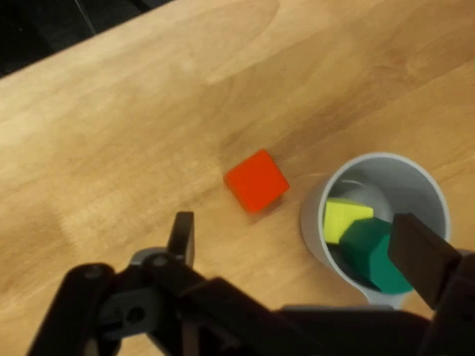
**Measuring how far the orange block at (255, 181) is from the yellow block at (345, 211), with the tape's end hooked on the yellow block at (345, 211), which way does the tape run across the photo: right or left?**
left

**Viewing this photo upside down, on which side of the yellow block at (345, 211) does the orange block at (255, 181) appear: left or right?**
right

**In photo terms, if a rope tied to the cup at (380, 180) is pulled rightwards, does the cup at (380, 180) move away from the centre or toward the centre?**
away from the centre

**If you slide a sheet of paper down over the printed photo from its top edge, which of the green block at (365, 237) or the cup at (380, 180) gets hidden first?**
the cup

